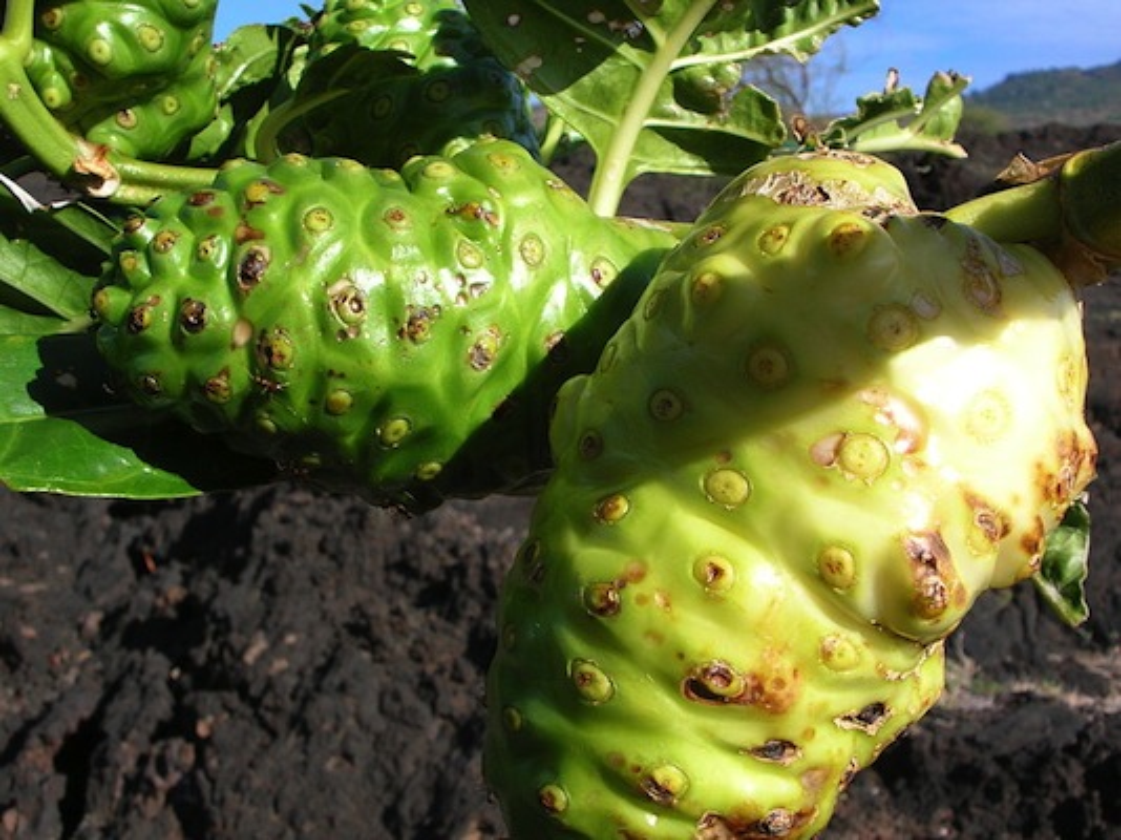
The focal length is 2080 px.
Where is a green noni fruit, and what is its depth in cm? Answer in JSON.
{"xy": [781, 509], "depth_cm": 26.3}
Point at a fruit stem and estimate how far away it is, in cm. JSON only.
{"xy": [1014, 213], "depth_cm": 27.3}
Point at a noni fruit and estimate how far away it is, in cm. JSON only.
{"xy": [372, 313], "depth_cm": 29.8}
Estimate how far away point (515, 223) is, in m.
0.31
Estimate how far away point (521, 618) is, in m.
0.28
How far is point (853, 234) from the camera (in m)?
0.26
